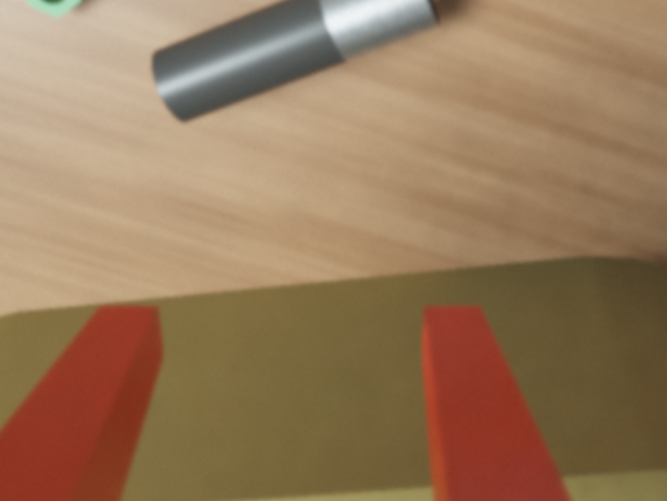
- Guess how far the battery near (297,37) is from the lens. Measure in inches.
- About 6.0 in from the camera.
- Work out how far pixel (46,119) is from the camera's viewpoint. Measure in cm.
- It's roughly 17.8 cm from the lens.
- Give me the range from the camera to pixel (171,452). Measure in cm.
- About 15.1 cm from the camera.
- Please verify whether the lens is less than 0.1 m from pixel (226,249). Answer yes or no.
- no
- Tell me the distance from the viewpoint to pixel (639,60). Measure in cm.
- Maybe 16.3 cm.
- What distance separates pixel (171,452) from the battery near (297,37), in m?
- About 0.072 m, straight-line.
